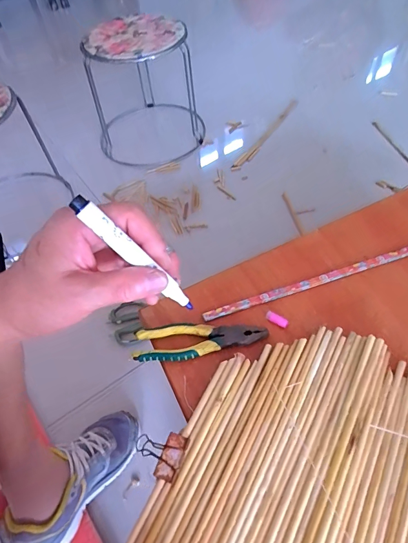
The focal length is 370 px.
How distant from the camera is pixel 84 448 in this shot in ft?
2.00

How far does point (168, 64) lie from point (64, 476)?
1180mm

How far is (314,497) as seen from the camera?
39.8 cm

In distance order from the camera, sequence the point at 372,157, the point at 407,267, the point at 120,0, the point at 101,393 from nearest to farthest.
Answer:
1. the point at 407,267
2. the point at 101,393
3. the point at 372,157
4. the point at 120,0

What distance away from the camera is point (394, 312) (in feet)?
1.76

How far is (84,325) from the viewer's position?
0.81 meters

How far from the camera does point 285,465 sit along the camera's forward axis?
41.4 cm

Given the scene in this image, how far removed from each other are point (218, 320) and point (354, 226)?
28.8 cm

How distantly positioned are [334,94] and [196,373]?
1.24 meters

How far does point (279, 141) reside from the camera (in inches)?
45.00

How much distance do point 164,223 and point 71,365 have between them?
437 mm

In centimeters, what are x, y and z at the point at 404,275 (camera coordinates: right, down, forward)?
(31.4, 0.6, 57.5)

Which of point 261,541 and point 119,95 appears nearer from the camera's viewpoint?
point 261,541

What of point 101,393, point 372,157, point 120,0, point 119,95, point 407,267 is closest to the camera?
point 407,267

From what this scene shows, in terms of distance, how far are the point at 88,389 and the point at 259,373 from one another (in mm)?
426

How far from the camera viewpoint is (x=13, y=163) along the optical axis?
3.705 ft

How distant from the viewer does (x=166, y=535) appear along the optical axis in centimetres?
38.3

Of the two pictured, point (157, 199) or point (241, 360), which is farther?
point (157, 199)

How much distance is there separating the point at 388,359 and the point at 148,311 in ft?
1.14

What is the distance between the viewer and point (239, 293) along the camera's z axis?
1.874 ft

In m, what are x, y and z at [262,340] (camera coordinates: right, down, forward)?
(0.083, 0.097, 0.519)

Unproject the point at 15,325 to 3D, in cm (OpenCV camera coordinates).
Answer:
(-11.7, 3.4, 22.8)

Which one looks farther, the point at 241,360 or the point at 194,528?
the point at 241,360
